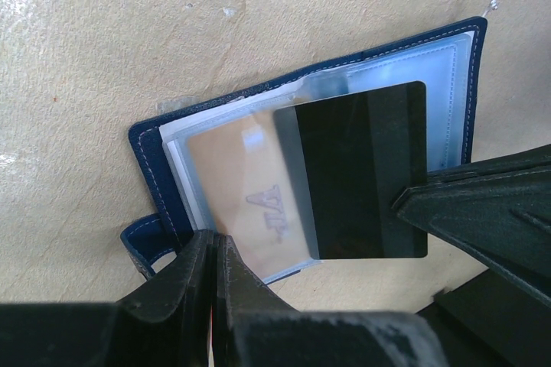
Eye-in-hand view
Relative to the black card, is the card holder @ (x=160, y=233) on the left or the right in the image?
Answer: Left.
Is the card holder @ (x=160, y=233) down or up from the black card as it appears in the image?
Answer: Down.
